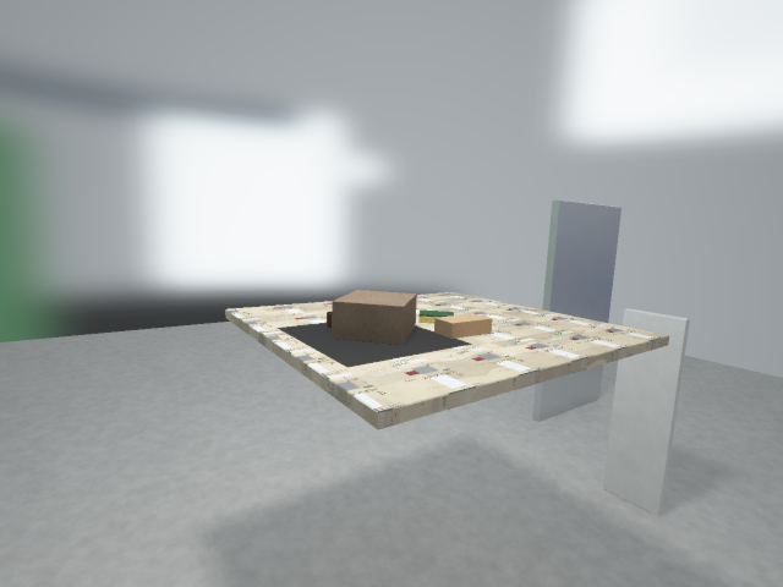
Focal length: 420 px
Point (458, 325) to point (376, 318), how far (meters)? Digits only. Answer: 0.221
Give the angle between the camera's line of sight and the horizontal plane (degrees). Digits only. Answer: 9
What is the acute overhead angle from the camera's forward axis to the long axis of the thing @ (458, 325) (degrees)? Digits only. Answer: 57
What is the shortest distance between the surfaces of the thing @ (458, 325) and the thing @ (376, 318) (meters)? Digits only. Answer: 0.060
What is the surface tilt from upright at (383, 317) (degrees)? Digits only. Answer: 0
